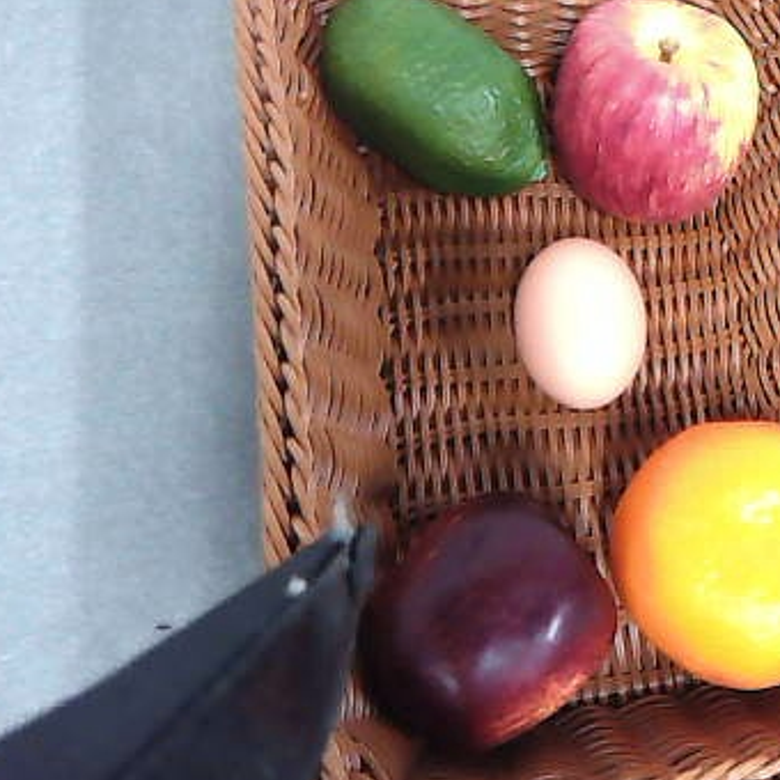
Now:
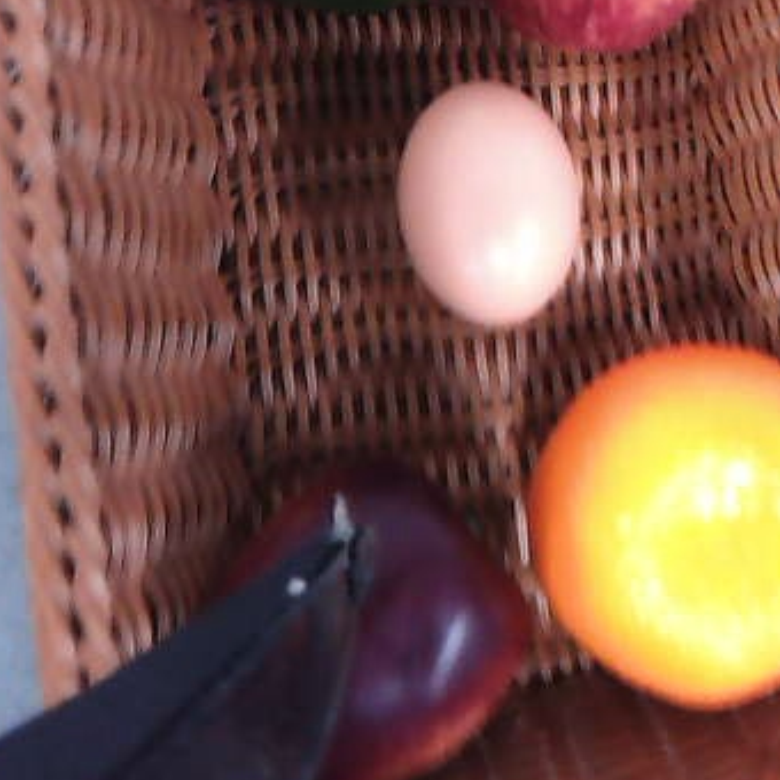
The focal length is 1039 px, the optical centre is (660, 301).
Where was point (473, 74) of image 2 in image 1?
[566, 238]
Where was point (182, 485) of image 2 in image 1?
[357, 516]
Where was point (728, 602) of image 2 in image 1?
[766, 590]
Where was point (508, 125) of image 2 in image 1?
[596, 265]
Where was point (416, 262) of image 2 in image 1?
[527, 366]
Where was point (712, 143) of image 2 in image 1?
[741, 290]
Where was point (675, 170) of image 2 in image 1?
[713, 311]
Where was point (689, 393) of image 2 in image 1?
[731, 442]
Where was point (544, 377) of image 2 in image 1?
[617, 460]
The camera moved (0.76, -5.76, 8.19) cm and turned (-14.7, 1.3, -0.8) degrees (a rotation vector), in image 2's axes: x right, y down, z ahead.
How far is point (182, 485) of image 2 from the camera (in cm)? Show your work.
Match in image 1: (357, 516)
Lens distortion: small
With the camera's turn undone = (357, 516) rotated by (14.7, -1.3, 0.8) degrees = (336, 243)
Shift in y = 243 − 485 = -242 px
Pixels from centre = 243 − 301 = -58 px
Depth = (focal length × move down − pixels from centre × move ahead) ÷ shift = (1039 × (-5.76) − (-58) × 8.19) ÷ (-242) = (-5984.64 − (-475.02)) ÷ (-242) = -5509.62 ÷ (-242) = 22.8 cm
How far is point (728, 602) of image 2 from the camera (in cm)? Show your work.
Match in image 1: (766, 590)
Lens distortion: small
With the camera's turn undone = (766, 590) rotated by (14.7, -1.3, 0.8) degrees = (737, 317)
Shift in y = 317 − 602 = -285 px
Pixels from centre = 317 − 301 = 16 px
Depth = (focal length × move down − pixels from centre × move ahead) ÷ shift = (1039 × (-5.76) − 16 × 8.19) ÷ (-285) = (-5984.64 − 131.04) ÷ (-285) = -6115.68 ÷ (-285) = 21.5 cm
